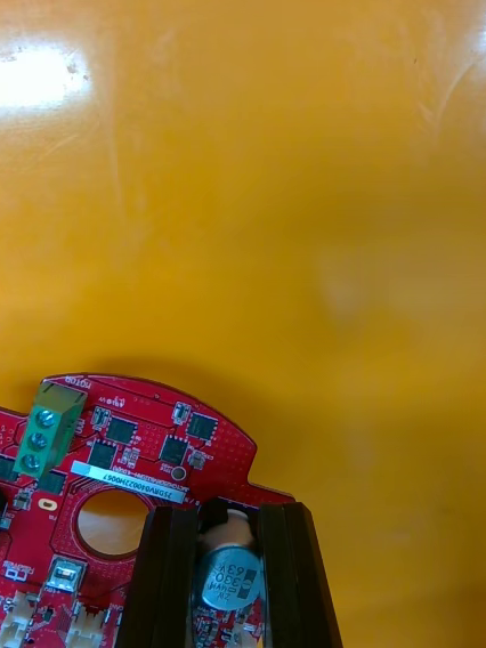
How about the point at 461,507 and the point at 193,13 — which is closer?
the point at 193,13

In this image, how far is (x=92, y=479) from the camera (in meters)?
0.108

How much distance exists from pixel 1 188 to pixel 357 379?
10.8cm

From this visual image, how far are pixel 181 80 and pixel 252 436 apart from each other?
98 millimetres

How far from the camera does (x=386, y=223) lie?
0.393ft

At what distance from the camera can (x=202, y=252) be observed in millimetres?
115

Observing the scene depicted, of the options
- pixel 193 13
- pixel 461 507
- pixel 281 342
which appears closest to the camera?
pixel 193 13

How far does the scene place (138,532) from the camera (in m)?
0.136

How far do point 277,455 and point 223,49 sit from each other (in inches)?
4.43

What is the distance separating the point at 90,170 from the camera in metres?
0.104

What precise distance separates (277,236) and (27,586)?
0.352 feet

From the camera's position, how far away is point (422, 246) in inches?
4.88

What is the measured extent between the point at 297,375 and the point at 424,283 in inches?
1.77

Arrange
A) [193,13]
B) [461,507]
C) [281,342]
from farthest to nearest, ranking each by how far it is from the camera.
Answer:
[461,507] > [281,342] > [193,13]

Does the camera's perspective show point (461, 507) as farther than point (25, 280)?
Yes

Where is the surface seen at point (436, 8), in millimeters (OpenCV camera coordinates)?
(46, -75, 103)

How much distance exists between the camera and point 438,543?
16.5 centimetres

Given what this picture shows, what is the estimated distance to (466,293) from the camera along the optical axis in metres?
0.131

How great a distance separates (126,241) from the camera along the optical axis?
0.111 metres

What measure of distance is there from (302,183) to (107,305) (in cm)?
5.9

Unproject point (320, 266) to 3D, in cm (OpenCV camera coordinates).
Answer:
(2.1, -1.6, 12.1)

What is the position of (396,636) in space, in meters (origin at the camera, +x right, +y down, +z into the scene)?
(0.060, 0.122, 0.179)
